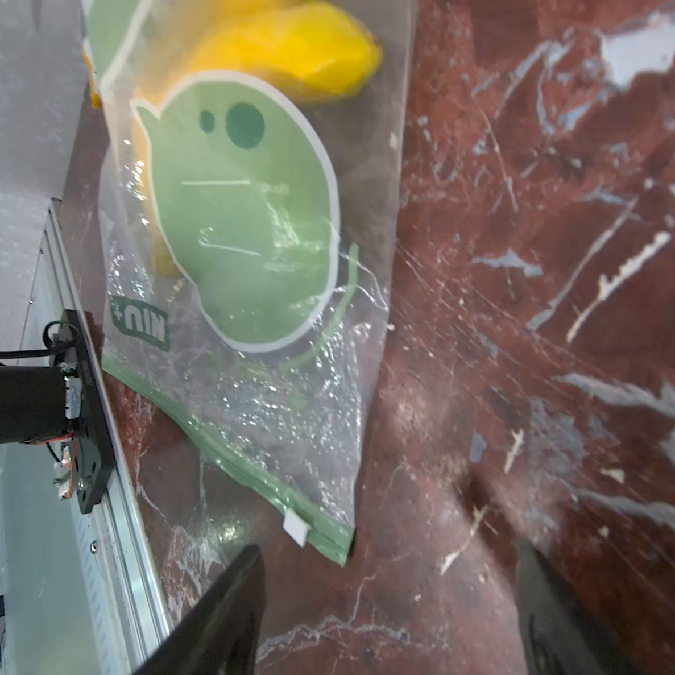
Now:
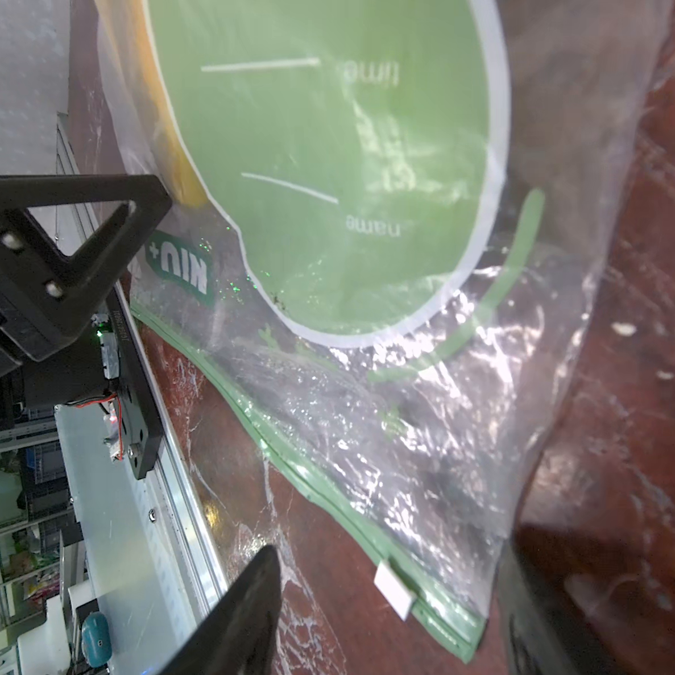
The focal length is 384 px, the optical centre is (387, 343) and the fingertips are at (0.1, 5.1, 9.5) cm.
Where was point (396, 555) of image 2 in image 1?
[297, 501]
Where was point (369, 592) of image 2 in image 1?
[280, 541]
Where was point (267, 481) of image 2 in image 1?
[201, 480]
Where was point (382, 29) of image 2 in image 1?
[280, 167]
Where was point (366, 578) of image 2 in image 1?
[277, 528]
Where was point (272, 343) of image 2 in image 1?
[214, 364]
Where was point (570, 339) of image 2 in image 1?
[381, 327]
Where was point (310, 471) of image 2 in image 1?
[240, 458]
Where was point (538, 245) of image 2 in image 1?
[360, 272]
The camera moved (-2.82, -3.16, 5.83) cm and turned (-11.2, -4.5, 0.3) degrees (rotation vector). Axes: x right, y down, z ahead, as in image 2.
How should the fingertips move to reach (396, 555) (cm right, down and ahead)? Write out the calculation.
Match in image 1: (297, 501)
Lens distortion: small
Without the rotation = (297, 501) rotated by (11.2, 4.5, -0.3) degrees = (333, 418)
Disparity in y = 418 - 555 = -137 px
Pixels from centre = 418 - 343 = 75 px
Depth = (focal length * move down - pixels from centre * move ahead) / disparity = (384 * (-3.16) - 75 * 5.83) / (-137) = (-1213.44 - 437.25) / (-137) = -1650.69 / (-137) = 12.0 cm
Right of the camera ~ 0.3 cm
Down from the camera ~ 6.2 cm
Offset = (right, down, depth) - fingertips = (0.3, 6.2, 12.0) - (0.1, 5.1, 9.5) = (0.2, 1.1, 2.5) cm
Between the fingers? no
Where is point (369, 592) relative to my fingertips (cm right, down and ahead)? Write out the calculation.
Match in image 1: (280, 541)
Lens distortion: small
Without the rotation = (280, 541) rotated by (11.2, 4.5, -0.3) degrees = (319, 452)
Disparity in y = 452 - 592 = -140 px
Pixels from centre = 452 - 343 = 109 px
Depth = (focal length * move down - pixels from centre * move ahead) / disparity = (384 * (-3.16) - 109 * 5.83) / (-140) = (-1213.44 - 635.47) / (-140) = -1848.91 / (-140) = 13.2 cm
Right of the camera ~ -0.6 cm
Down from the camera ~ 8.0 cm
Offset = (right, down, depth) - fingertips = (-0.6, 8.0, 13.2) - (0.1, 5.1, 9.5) = (-0.7, 2.9, 3.7) cm
Between the fingers? no
